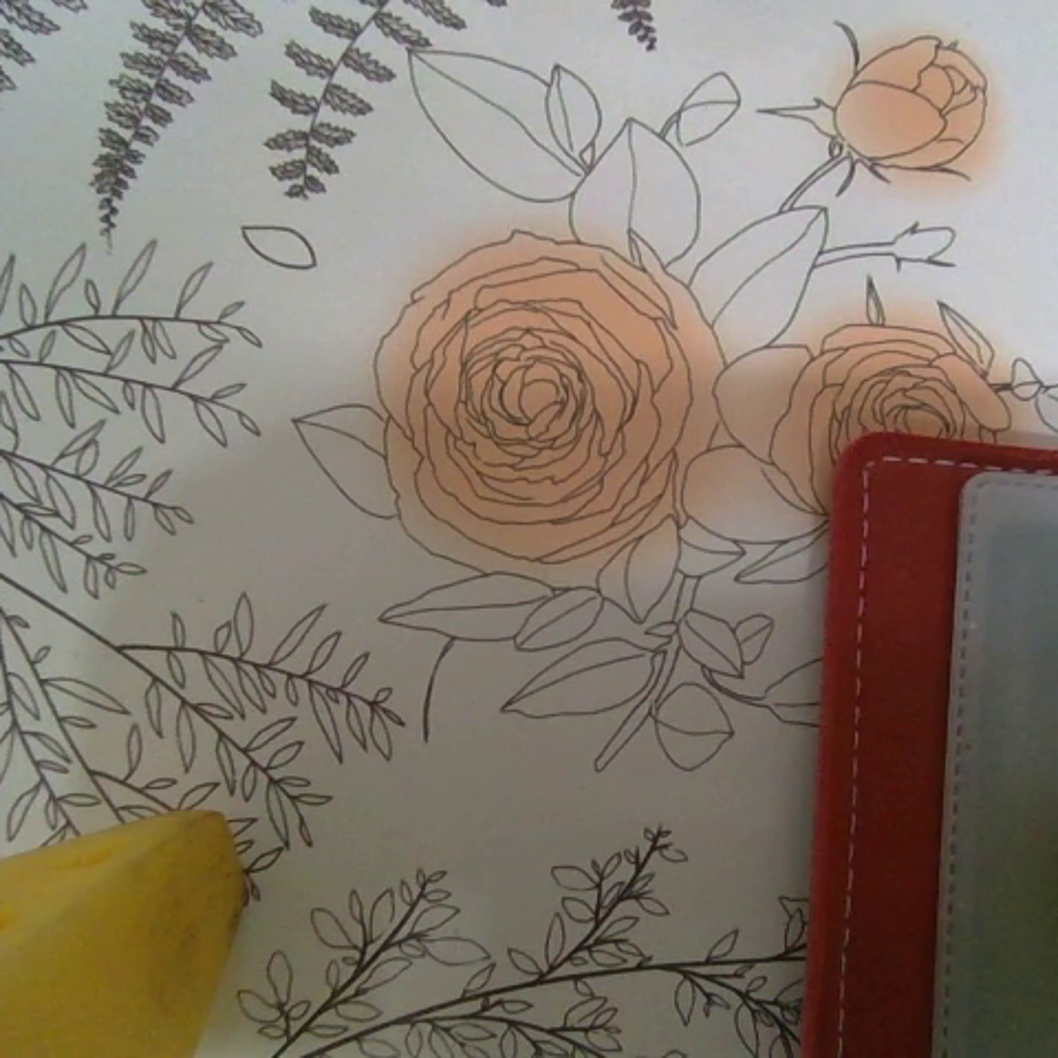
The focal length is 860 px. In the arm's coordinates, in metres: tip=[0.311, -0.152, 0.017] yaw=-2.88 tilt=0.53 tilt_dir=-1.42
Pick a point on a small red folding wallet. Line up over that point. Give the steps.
Small red folding wallet: pixel (871, 964)
Where the gripper would land: (660, 832)
Error right in the image ~ 0.023 m
Error up in the image ~ -0.014 m
Image right, in the arm's axes = (cos(yaw), sin(yaw)) = (cos(-2.88), sin(-2.88)) = (-0.966, -0.259)
Image up, in the arm's axes = (-sin(yaw), cos(yaw)) = (0.259, -0.966)
Move = error right * image right + error up * image up = 0.023 * (-0.966, -0.259) + (-0.014) * (0.259, -0.966) = (-0.026, 0.008) m
Target = tip + move = (0.311, -0.152) + (-0.026, 0.008) = (0.285, -0.144) m
Distance to move = sqrt((-0.026)**2 + 0.008**2) = 0.027 m
Lined up already (within 0.02 m)? 0.027 >= 0.02, so no
